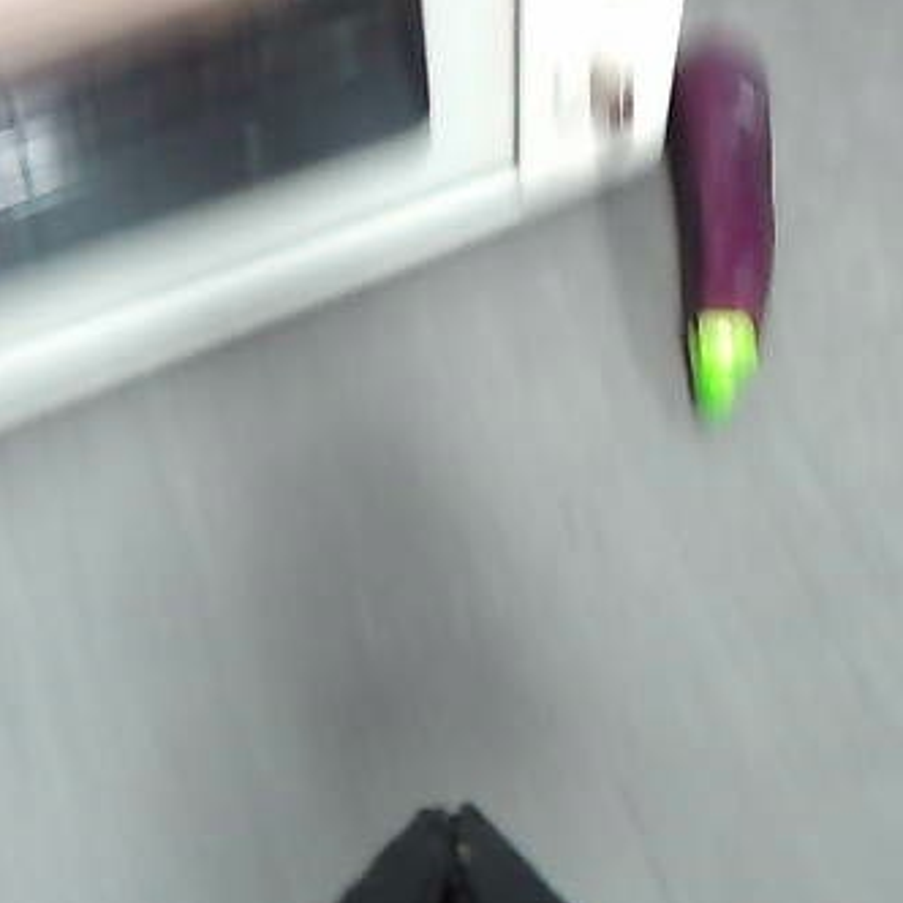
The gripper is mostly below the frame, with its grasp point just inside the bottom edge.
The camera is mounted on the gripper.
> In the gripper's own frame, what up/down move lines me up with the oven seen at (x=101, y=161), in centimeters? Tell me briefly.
You'd move 6.3 centimeters up.
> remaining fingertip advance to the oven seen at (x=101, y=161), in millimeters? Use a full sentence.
The approach-axis offset between the TCP and the oven seen at (x=101, y=161) is 328 millimeters.
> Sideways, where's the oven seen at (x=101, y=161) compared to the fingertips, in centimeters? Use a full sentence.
Measured left/right from the fingertips, the oven seen at (x=101, y=161) sits 11.5 centimeters left.
